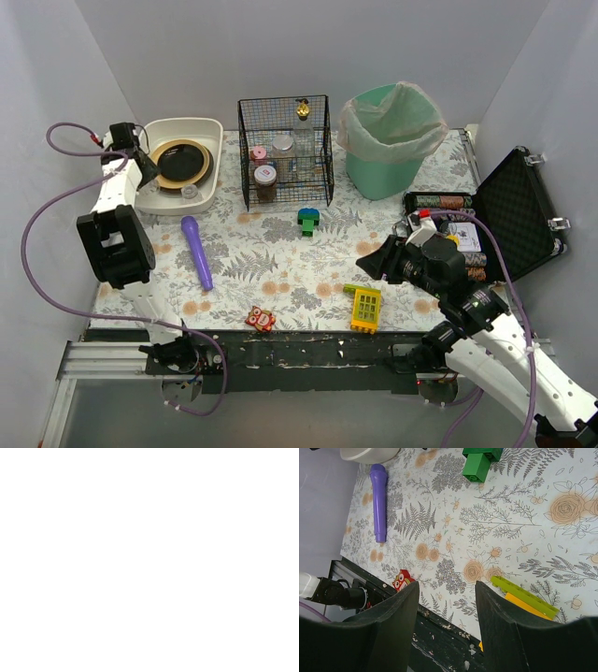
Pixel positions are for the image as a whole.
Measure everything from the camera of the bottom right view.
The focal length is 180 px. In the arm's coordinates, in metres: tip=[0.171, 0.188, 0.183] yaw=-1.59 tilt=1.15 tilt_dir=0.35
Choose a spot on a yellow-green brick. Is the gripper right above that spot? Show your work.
Yellow-green brick: pixel (528, 596)
Spot straight below the gripper: (511, 587)
Offset right in the image ≈ 0.021 m
Offset up in the image ≈ -0.013 m
Image right, in the arm's axes = (cos(yaw), sin(yaw)) = (cos(-1.59), sin(-1.59)) = (-0.019, -1.000)
Image up, in the arm's axes = (-sin(yaw), cos(yaw)) = (1.000, -0.019)
Move = offset right × image right + offset up × image up = 0.021 × (-0.019, -1.000) + (-0.013) × (1.000, -0.019) = (-0.013, -0.021) m
New position = tip + move = (0.171, 0.188) + (-0.013, -0.021) = (0.158, 0.167) m
Distance to move = √((-0.013)² + (-0.021)²) = 0.025 m
Lined up (within 0.02 m)? 0.025 ≥ 0.02, so no
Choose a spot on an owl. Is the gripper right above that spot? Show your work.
Owl: pixel (402, 580)
Spot straight below the gripper: (511, 587)
Offset right in the image ≈ -0.261 m
Offset up in the image ≈ 0.017 m
Image right, in the arm's axes = (cos(yaw), sin(yaw)) = (cos(-1.59), sin(-1.59)) = (-0.019, -1.000)
Image up, in the arm's axes = (-sin(yaw), cos(yaw)) = (1.000, -0.019)
Move = offset right × image right + offset up × image up = -0.261 × (-0.019, -1.000) + 0.017 × (1.000, -0.019) = (0.022, 0.261) m
New position = tip + move = (0.171, 0.188) + (0.022, 0.261) = (0.193, 0.449) m
Distance to move = √(0.022² + 0.261²) = 0.262 m
Lined up (within 0.02 m)? 0.262 ≥ 0.02, so no
